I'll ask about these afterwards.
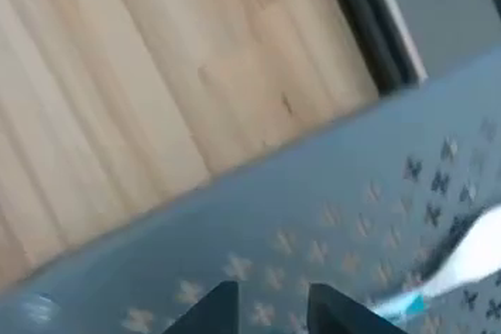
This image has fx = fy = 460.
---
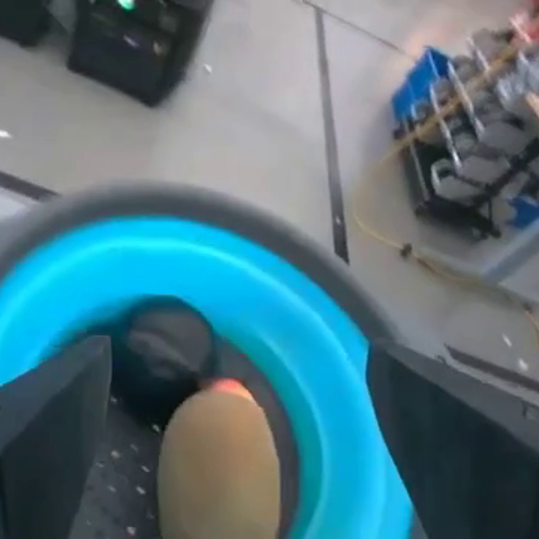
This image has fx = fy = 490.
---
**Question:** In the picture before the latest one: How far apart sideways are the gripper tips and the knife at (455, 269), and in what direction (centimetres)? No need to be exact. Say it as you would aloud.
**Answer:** six centimetres right

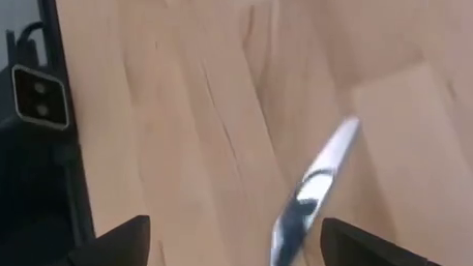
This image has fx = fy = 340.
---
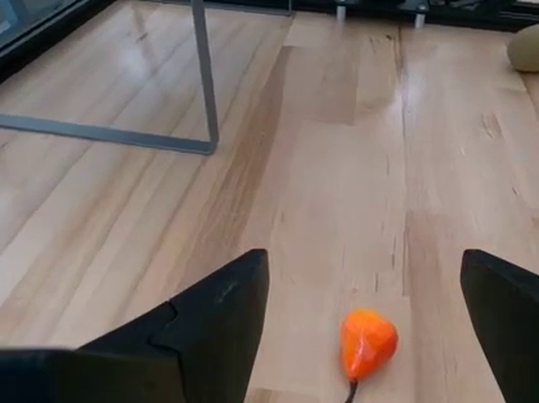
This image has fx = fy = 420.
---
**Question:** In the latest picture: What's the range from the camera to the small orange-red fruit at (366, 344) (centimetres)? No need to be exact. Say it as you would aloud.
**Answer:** twenty-one centimetres

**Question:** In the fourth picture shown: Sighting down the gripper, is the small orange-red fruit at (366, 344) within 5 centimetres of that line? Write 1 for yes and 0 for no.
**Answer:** 0

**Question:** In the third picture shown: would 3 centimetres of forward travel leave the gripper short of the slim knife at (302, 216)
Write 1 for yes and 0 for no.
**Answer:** 1

